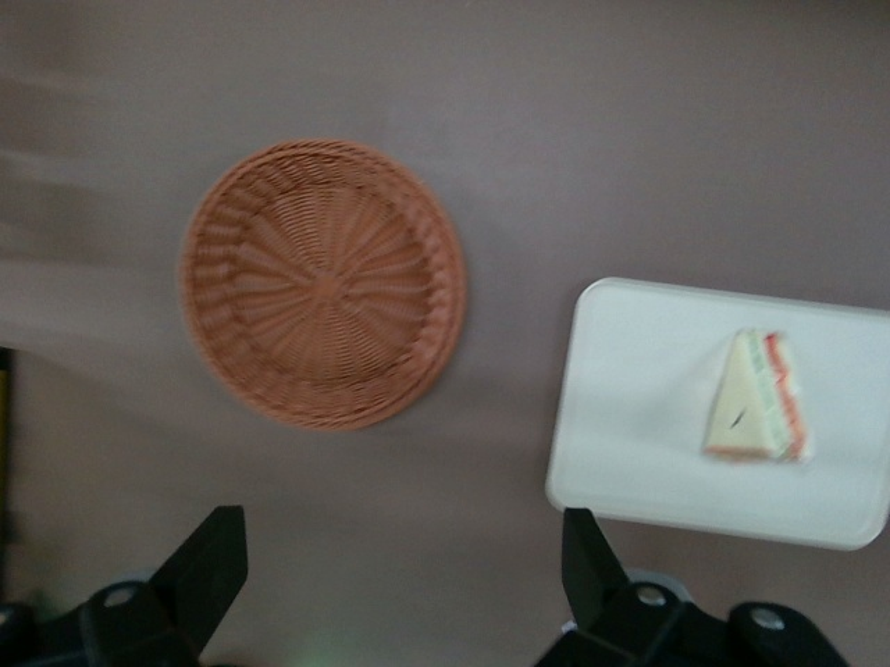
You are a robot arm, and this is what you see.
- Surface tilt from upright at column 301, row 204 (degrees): 89
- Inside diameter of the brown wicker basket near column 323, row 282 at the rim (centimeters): 27.5
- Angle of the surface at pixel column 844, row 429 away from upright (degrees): 90
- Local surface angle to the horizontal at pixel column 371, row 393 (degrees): 49
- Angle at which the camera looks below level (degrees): 81
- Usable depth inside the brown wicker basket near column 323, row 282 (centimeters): 4.4
